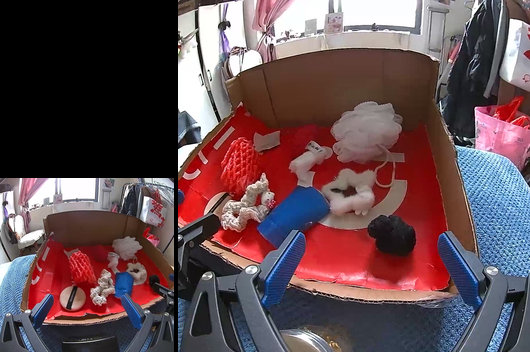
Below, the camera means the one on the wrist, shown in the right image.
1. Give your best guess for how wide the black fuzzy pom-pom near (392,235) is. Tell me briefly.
I'd estimate 45 mm.
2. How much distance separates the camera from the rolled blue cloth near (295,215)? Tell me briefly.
It's about 166 mm away.
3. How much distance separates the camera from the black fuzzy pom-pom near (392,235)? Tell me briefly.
Roughly 142 mm from the viewpoint.
